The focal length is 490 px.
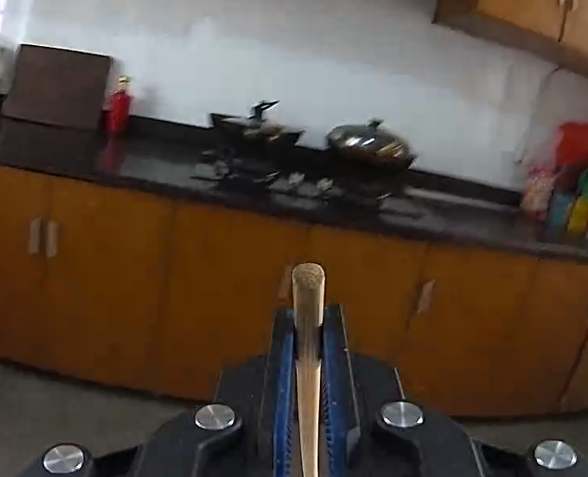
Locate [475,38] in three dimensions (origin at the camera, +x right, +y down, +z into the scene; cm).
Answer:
(74.3, -81.0, 179.4)

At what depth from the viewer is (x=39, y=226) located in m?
1.278

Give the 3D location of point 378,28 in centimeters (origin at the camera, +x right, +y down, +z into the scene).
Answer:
(32.4, -80.7, 175.1)

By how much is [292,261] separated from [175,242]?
33.1 centimetres

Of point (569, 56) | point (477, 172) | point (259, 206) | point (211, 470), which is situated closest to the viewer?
point (211, 470)

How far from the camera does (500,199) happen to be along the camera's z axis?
198.4 cm

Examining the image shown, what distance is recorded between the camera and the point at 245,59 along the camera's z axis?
173.7 centimetres

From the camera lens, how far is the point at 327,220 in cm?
135.8

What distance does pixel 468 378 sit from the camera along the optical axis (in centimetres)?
159.8

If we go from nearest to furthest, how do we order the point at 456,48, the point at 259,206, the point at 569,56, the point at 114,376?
the point at 259,206 → the point at 114,376 → the point at 569,56 → the point at 456,48

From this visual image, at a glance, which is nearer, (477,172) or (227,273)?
(227,273)

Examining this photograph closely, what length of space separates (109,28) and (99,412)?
1366 millimetres

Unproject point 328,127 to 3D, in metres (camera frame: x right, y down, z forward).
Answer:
(0.130, -0.424, 1.844)

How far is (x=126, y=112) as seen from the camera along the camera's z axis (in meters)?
1.683

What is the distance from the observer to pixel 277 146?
1476 mm

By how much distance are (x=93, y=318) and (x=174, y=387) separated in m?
0.338

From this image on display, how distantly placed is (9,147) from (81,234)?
363 millimetres

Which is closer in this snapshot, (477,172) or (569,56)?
(569,56)

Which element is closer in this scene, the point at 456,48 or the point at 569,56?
the point at 569,56

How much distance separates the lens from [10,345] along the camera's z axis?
1392 mm

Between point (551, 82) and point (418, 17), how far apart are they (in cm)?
68.9

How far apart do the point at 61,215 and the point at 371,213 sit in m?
0.904

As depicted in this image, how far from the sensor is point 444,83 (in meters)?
1.839
